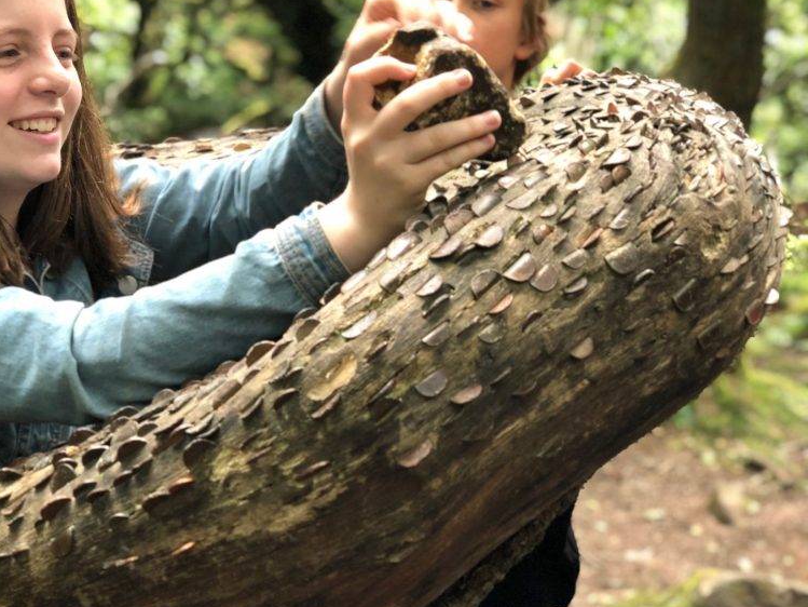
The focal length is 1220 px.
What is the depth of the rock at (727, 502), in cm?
598.8
